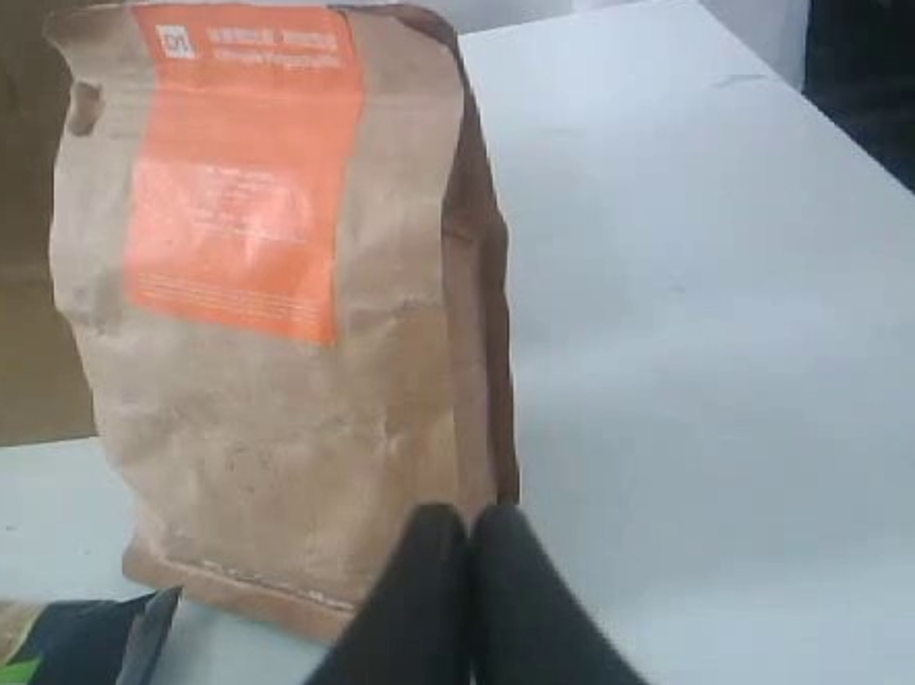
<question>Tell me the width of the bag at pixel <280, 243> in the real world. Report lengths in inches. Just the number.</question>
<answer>5</answer>
